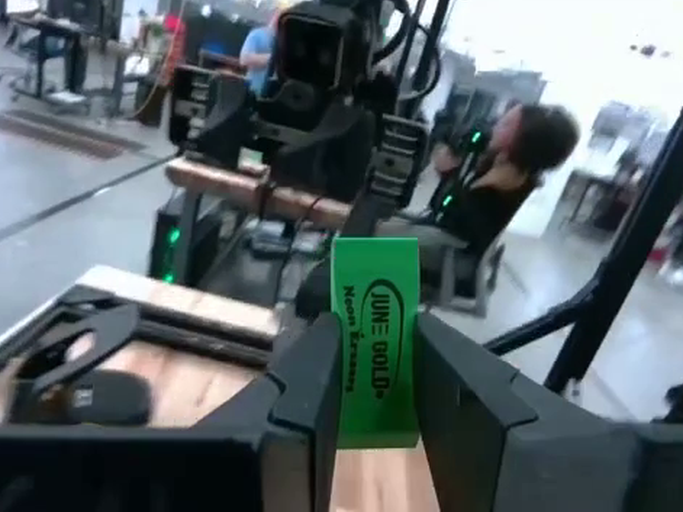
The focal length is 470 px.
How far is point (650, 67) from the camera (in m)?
4.876
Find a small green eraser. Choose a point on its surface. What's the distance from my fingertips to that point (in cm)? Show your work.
Where the fingertips would meet: pixel (383, 336), depth ≈ 11.0 cm
Small green eraser: pixel (376, 338), depth ≈ 10.1 cm
Ahead = object depth − fingertip depth = 10.1 − 11.0 = -0.9 cm
Right of the fingertips ≈ -0.2 cm
Down from the fingertips ≈ -0.1 cm
Straight-line distance = √(ahead² + right² + down²) = √((-0.9)² + (-0.2)² + (-0.1)²) = 0.9 cm
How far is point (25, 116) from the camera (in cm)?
491.2
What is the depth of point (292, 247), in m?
2.836
